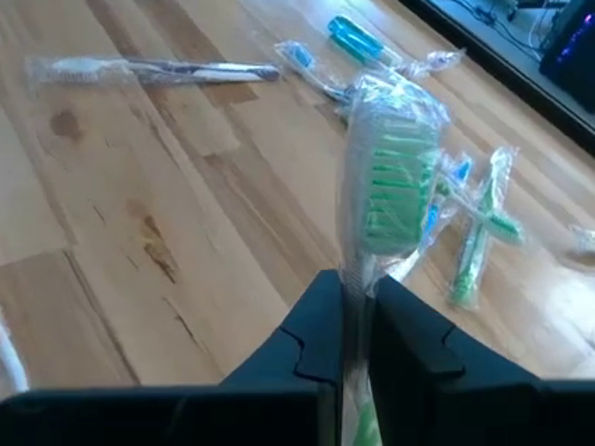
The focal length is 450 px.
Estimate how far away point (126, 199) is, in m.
0.29
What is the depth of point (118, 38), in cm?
39.5
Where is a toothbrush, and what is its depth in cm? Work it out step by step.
Location: (63, 70)
Edge pixels: (28, 71), (279, 71)
Size in the image = 279 - 28 = 251 px
Physical size ≈ 20.3 cm
Distance from the camera = focal length * physical size / size in the image = 450 * 20.3 / 251 = 36.4 cm
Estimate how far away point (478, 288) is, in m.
0.32
